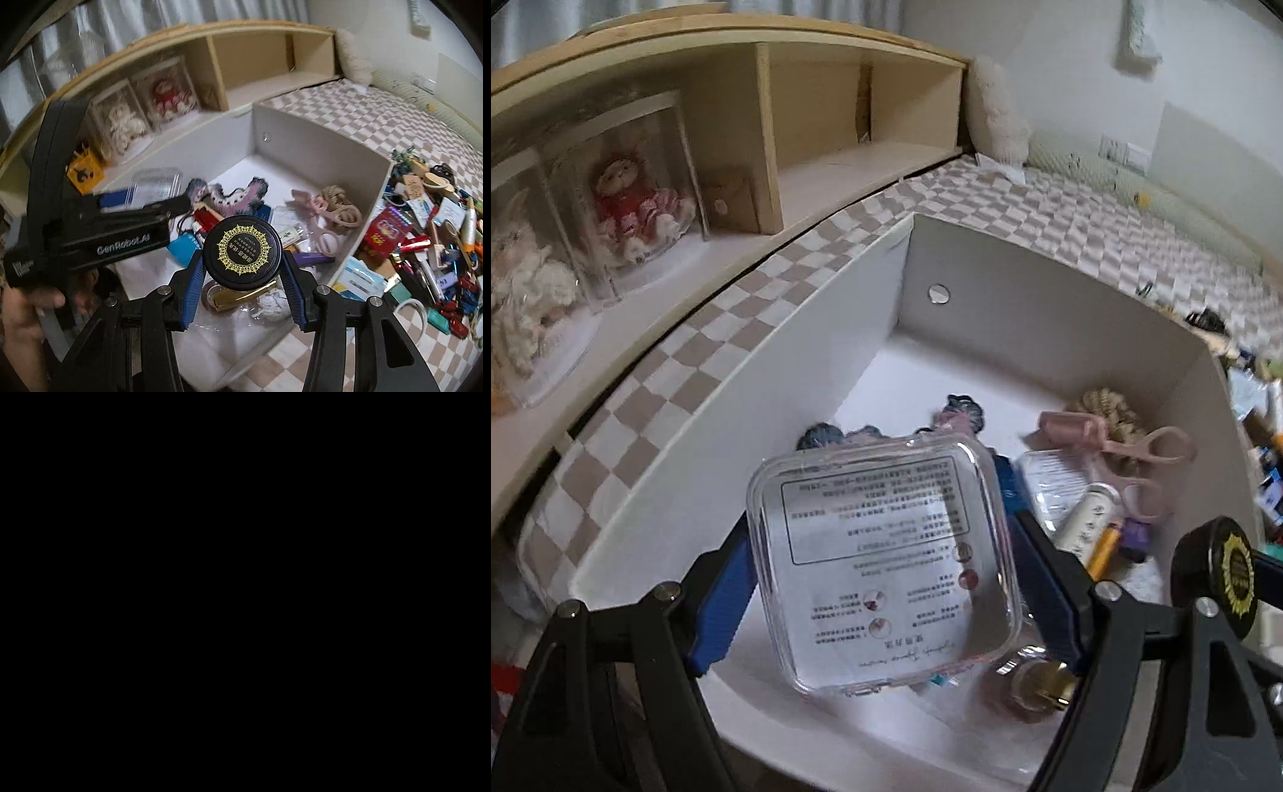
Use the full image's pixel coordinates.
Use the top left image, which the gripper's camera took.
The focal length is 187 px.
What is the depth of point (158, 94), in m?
0.468
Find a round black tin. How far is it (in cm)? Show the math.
Position in the image: (243, 251)
Endpoints: (203, 242), (279, 262)
Size in the image = sqrt((279 - 203)^2 + (262 - 242)^2) = 79 px
Physical size: about 4.7 cm
Distance from the camera = focal length * physical size / size in the image = 187 * 4.7 / 79 = 11.1 cm
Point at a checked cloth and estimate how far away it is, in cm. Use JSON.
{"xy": [377, 114], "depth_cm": 49.0}
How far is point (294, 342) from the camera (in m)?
0.173
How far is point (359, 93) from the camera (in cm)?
60.4
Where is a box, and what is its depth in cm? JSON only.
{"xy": [319, 142], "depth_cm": 26.0}
